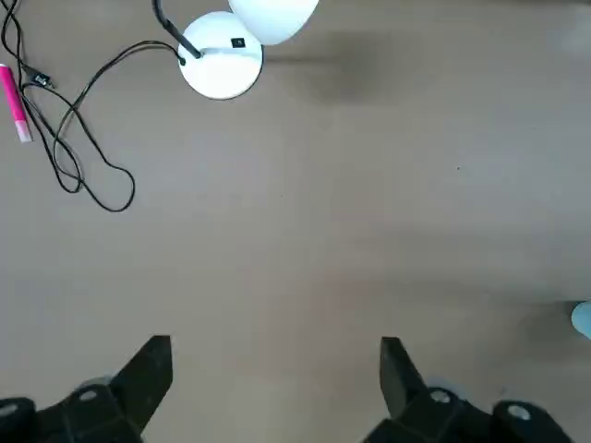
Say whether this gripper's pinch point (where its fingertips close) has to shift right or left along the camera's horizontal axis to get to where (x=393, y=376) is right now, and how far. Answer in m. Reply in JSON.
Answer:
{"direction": "right", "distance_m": 0.040}

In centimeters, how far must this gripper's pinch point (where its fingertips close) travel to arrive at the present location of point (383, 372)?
4.6

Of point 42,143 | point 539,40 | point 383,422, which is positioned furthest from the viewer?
point 42,143

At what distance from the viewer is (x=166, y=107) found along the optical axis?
610mm

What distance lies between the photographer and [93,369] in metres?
0.65

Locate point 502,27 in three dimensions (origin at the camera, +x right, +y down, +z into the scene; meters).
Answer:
(0.338, -0.328, 0.583)

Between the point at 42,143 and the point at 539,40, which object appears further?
the point at 42,143

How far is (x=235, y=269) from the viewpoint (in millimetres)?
626

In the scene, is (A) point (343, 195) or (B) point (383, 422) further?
(A) point (343, 195)

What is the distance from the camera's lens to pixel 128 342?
642 millimetres

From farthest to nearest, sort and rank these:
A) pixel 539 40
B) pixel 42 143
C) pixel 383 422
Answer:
1. pixel 42 143
2. pixel 539 40
3. pixel 383 422

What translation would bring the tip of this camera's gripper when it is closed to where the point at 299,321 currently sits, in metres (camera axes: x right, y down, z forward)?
(0.013, 0.116, 0.473)

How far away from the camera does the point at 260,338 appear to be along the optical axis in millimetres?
634

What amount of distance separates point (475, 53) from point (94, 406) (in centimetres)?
69.0

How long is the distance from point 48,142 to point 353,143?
1.737 ft

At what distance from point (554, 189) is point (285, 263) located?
18.58 inches

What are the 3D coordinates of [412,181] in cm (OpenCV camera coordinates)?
(19.5, -7.7, 60.6)

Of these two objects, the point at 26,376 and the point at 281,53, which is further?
the point at 26,376

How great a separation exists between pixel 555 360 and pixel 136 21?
3.045 ft

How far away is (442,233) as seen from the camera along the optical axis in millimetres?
610

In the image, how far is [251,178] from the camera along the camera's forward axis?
0.61m

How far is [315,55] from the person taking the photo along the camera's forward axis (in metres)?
0.60

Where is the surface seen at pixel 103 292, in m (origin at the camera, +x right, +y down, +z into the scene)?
(-0.346, 0.117, 0.637)

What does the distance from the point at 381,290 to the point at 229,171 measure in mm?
333

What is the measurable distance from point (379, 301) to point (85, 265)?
1.718 ft

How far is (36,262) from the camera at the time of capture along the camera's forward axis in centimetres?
63.7

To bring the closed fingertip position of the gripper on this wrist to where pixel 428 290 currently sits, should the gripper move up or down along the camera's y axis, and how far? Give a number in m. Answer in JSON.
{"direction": "down", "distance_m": 0.060}
